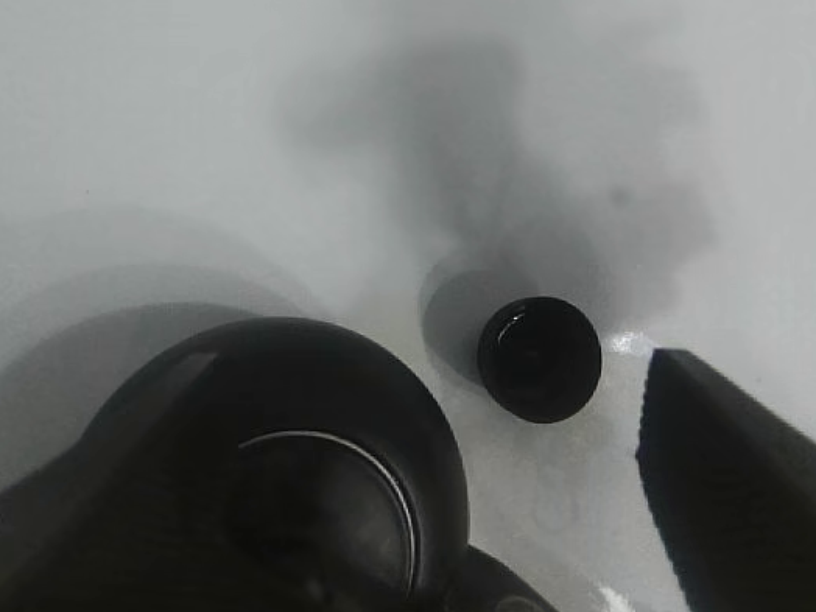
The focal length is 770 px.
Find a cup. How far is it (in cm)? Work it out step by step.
Location: (541, 358)
Endpoints: (495, 313), (586, 404)
Span in the image = sqrt((586 - 495)^2 + (404 - 313)^2) = 129 px
Physical span ≈ 5.8 cm
Distance = focal length * physical span / span in the image = 770 * 5.8 / 129 = 34.6 cm
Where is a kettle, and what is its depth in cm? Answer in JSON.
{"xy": [296, 458], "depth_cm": 24.2}
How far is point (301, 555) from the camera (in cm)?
23.0
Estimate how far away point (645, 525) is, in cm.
37.7
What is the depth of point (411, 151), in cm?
36.3
